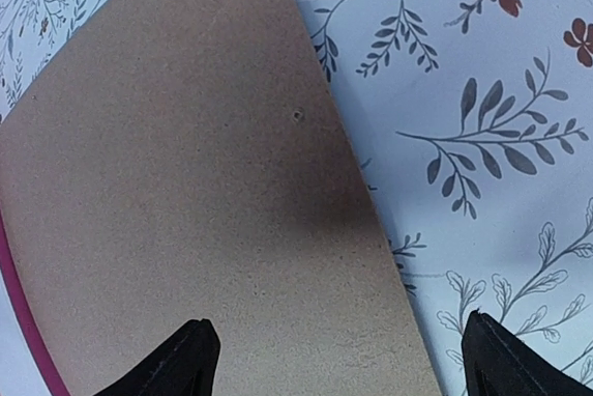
(1) What's the planar correction from the current tool axis to the plain brown backing board at column 171, row 196?
Solution: Shift 0.074 metres to the left and 0.010 metres up.
(2) How much reach is still needed along the approach axis to get level with the plain brown backing board at column 171, row 196?
Solution: Estimated 0.063 metres.
